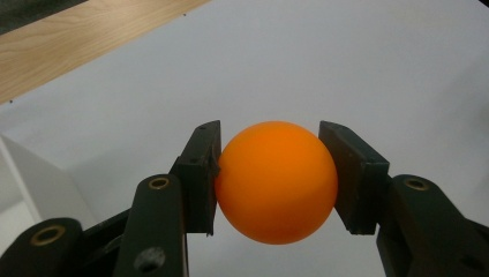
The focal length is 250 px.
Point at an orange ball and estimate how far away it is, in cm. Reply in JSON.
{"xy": [277, 179], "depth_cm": 7.9}
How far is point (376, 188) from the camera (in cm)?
7.6
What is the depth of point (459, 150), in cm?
28.9
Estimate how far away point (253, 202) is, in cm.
8.0
